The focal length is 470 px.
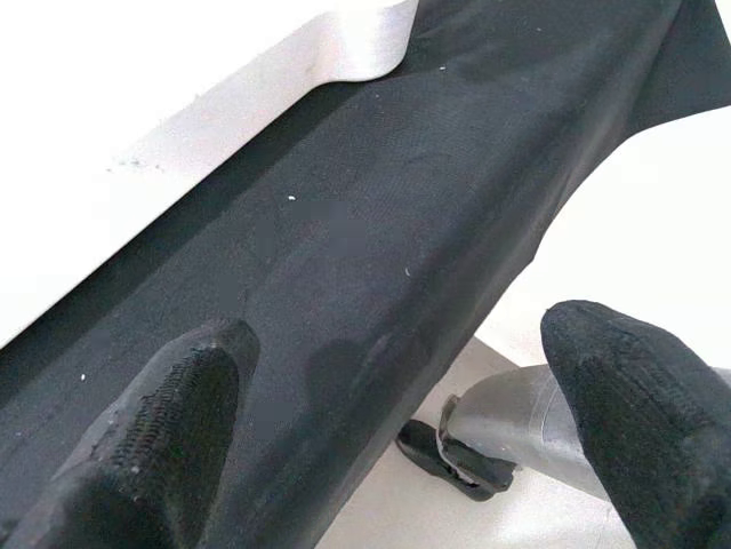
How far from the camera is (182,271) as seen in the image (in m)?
0.171

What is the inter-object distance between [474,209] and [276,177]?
0.278ft

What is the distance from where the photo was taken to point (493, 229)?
20.5 centimetres

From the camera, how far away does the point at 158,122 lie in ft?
0.517

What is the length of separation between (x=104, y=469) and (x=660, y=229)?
22.28 inches

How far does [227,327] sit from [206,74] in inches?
4.70

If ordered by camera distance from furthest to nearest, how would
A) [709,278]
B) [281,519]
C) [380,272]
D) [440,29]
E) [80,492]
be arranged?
1. [709,278]
2. [440,29]
3. [380,272]
4. [281,519]
5. [80,492]

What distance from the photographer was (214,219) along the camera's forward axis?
0.181 metres

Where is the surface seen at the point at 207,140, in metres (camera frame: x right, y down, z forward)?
(-0.063, -0.052, 0.179)

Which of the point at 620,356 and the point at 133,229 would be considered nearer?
the point at 620,356

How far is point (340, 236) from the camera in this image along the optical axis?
0.186m

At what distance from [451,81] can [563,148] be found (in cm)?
6.4

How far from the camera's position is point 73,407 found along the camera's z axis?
0.481 feet

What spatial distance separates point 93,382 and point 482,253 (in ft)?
0.507

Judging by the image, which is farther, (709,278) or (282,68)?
(709,278)

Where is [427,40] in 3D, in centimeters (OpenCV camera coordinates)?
(2.9, -12.2, 24.2)

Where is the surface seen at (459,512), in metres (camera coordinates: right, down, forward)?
(0.153, 0.413, 0.813)

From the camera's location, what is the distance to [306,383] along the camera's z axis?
6.29 inches

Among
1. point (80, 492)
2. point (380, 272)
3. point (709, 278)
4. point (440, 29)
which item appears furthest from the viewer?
point (709, 278)

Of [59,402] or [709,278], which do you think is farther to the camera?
[709,278]

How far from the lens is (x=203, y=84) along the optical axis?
169 mm

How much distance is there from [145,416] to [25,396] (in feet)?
0.369

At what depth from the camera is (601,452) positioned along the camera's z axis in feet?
0.264
